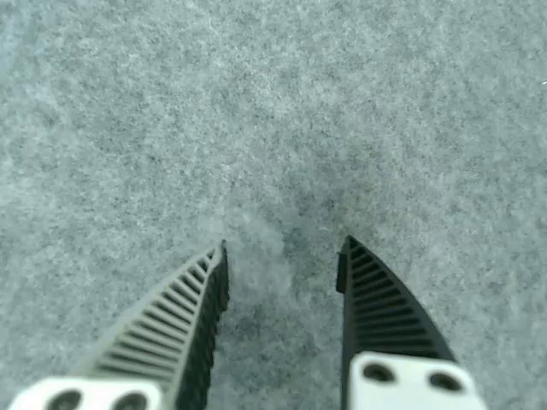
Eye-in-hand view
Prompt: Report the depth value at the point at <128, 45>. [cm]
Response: 12.9

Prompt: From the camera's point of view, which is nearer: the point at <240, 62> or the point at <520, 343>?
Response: point at <240, 62>

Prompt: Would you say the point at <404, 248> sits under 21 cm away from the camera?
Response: Yes

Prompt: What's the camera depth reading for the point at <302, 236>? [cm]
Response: 14.7

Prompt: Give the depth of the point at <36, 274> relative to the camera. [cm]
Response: 11.7

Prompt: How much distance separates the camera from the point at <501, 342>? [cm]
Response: 17.7

